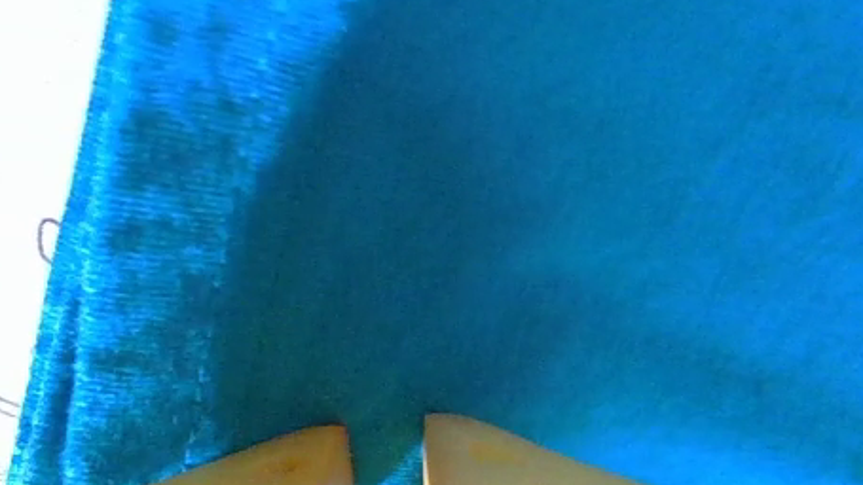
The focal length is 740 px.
From the jaws, how far left or right is the t-shirt at (609, 108) in mm? Use a full sentence. Answer: The off-center distance of the t-shirt at (609, 108) from the gripper centerline is 25 mm to the right.
How far in the gripper's pointing direction does the t-shirt at (609, 108) lie beyond the fingertips in mm? Use a full sentence. Answer: The forward distance from the fingertips along the gripper's axis to the t-shirt at (609, 108) is 10 mm.
